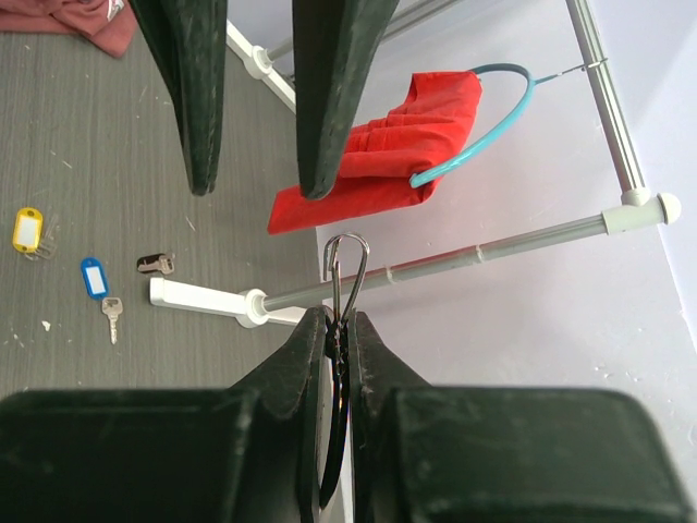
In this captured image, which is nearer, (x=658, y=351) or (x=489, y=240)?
(x=658, y=351)

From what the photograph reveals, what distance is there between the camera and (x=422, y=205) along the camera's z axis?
825 mm

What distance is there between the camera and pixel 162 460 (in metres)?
0.031

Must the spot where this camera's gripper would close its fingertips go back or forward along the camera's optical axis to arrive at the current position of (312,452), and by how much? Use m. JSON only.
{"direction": "back", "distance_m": 0.069}

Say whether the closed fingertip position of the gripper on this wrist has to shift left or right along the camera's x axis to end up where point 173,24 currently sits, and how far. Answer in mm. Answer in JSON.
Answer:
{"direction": "left", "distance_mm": 35}

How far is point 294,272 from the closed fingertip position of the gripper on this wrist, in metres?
0.663

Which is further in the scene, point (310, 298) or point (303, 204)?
point (310, 298)

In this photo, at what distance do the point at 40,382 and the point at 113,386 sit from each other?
0.073m

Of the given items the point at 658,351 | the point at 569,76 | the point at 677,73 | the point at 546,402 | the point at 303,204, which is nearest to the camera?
the point at 546,402

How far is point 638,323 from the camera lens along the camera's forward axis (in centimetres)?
61.4

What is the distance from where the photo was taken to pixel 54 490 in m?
0.030

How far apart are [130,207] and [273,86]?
0.470 meters

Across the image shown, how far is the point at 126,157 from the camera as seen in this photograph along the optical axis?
0.548 m

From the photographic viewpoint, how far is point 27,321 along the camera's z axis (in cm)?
40.9

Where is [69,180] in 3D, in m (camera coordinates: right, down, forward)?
(-0.307, -0.097, 0.476)

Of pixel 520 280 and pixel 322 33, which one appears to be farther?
pixel 520 280

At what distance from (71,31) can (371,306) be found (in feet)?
2.048

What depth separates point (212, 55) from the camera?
93 millimetres

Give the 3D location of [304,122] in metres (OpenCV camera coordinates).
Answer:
(-0.011, -0.040, 0.119)

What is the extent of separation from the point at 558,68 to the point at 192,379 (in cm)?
77.3

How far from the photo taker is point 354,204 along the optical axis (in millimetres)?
500

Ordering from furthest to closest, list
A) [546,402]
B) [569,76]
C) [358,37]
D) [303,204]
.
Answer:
[569,76] → [303,204] → [358,37] → [546,402]

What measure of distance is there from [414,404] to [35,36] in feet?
2.078

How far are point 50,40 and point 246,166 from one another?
0.324m

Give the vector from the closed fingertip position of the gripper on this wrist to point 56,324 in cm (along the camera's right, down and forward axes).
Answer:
(-28.9, 4.1, 28.2)

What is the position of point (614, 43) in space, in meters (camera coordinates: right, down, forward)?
(0.451, -0.370, 0.701)

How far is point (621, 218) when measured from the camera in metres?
0.417
